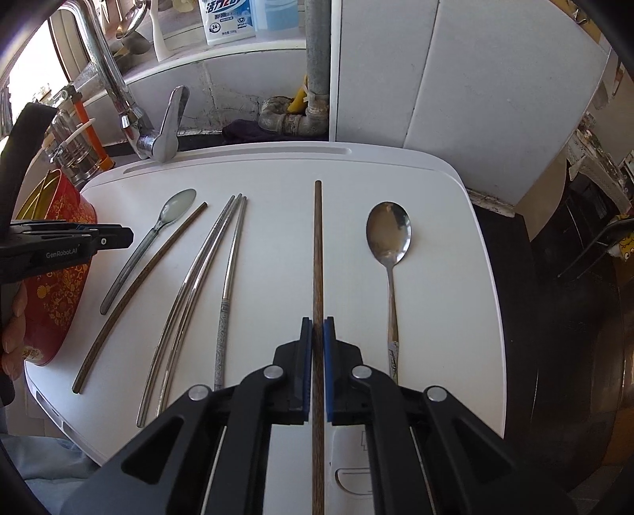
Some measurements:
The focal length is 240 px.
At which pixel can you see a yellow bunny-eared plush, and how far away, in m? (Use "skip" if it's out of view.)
skip
What is the Euclidean distance between the spot at pixel (348, 173) and the spot at pixel (340, 142)?
0.06 m
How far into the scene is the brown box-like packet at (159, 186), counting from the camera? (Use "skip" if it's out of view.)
skip
Estimate how far from the lens the spot at pixel (285, 447) is.
0.12 m
